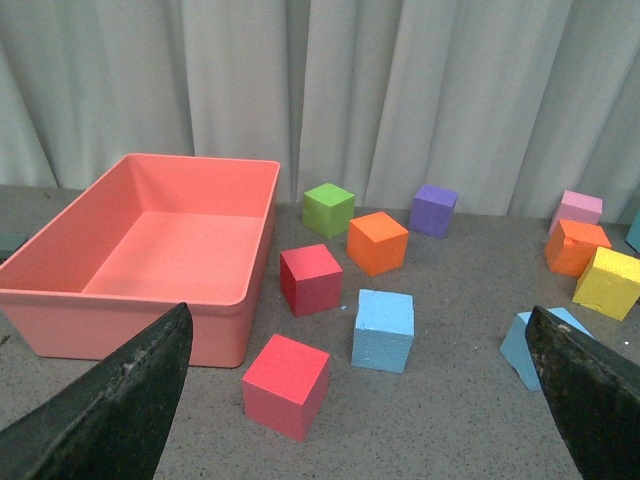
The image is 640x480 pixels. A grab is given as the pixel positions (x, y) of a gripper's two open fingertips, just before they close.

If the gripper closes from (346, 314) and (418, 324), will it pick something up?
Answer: Yes

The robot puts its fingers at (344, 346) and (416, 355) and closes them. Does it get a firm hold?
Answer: Yes

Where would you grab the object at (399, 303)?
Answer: [[346, 326], [418, 336]]

